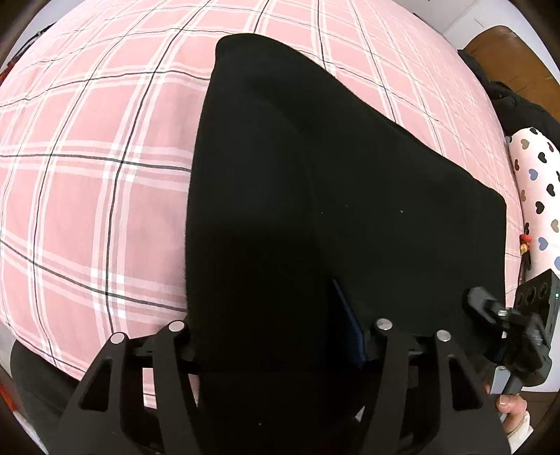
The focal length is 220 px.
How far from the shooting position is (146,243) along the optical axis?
110 millimetres

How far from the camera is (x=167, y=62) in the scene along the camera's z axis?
132 mm

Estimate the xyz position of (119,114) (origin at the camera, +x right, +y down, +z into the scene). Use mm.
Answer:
(-122, -86, 112)

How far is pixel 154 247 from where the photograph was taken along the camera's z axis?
0.365ft

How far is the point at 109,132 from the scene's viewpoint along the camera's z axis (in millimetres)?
107

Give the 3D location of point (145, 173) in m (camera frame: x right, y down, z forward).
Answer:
(-0.085, -0.034, 0.114)

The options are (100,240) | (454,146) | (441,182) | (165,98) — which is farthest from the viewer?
(454,146)

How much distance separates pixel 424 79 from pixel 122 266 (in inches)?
19.44

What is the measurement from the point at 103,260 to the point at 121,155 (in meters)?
0.070

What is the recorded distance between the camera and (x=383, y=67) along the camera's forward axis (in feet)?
0.731

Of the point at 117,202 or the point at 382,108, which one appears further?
the point at 382,108

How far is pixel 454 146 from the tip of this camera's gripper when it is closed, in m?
0.331

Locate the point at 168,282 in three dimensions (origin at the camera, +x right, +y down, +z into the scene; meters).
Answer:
(-0.065, 0.033, 0.111)

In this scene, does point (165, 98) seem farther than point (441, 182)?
No

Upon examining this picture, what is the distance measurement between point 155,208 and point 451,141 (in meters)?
0.381

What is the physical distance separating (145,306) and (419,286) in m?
0.205

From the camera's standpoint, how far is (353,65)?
203mm

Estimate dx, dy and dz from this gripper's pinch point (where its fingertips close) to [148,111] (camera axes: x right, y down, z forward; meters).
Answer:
(-0.097, -0.120, -0.010)

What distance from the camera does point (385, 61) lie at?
0.230m

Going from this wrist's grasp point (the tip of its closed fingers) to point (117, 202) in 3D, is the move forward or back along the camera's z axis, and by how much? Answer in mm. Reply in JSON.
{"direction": "back", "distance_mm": 24}

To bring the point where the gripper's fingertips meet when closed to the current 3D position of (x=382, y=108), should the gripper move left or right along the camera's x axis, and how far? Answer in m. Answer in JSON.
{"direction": "right", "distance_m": 0.117}

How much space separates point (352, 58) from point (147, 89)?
0.246 meters

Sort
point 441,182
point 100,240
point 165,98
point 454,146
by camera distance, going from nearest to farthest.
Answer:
point 100,240 < point 165,98 < point 441,182 < point 454,146

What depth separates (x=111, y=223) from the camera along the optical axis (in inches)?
4.07

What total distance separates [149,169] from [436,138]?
33.0 cm

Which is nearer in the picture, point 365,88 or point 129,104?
point 129,104

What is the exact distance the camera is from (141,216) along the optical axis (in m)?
0.111
